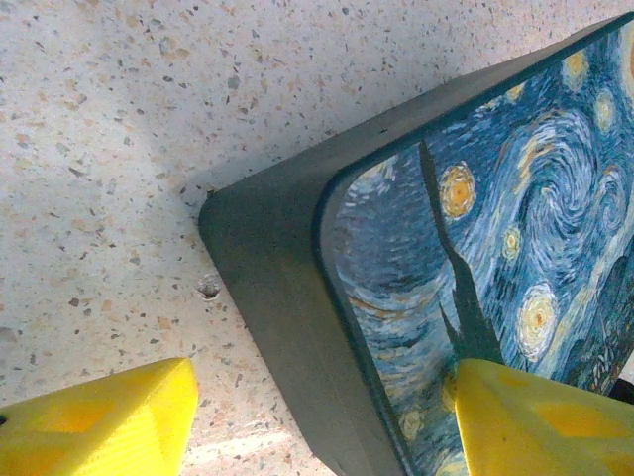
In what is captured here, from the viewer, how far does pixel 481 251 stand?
0.319ft

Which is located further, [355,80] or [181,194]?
[355,80]

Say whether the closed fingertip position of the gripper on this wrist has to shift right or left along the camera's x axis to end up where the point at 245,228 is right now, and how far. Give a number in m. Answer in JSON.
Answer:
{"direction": "left", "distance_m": 0.019}

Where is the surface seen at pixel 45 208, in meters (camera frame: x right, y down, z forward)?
(-0.075, -0.008, 0.105)

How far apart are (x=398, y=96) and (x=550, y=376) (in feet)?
0.424

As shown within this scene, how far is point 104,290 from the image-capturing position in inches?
4.51

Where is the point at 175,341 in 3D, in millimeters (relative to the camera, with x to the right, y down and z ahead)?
(-47, 35, 127)

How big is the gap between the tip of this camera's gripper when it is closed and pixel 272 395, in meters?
0.065

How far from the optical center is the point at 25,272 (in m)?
0.104

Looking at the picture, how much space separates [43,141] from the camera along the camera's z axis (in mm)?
104

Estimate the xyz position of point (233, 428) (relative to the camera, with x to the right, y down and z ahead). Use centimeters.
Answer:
(-3.1, 7.0, 14.1)

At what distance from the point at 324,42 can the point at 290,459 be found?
0.169 meters

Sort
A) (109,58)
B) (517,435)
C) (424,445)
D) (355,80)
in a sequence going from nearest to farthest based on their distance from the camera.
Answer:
(517,435) < (424,445) < (109,58) < (355,80)

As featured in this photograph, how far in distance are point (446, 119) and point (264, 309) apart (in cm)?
7.0

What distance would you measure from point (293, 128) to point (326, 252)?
0.090 metres

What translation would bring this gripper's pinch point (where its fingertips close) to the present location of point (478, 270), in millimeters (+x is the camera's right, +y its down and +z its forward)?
(40, -26, 4)

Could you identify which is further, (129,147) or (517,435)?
(129,147)

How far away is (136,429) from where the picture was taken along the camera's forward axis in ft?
0.220

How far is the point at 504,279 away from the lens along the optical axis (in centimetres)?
10.4

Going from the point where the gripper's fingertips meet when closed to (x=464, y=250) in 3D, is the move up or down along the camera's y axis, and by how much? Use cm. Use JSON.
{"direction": "up", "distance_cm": 3.1}

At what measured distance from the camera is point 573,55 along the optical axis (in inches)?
4.55

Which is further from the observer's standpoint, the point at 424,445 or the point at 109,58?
the point at 109,58

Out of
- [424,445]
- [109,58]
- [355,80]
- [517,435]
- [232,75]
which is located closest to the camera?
[517,435]

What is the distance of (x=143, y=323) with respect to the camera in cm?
12.1

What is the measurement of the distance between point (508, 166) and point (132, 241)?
111 mm

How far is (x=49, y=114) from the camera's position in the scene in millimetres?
105

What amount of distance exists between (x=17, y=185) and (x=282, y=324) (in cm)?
8.0
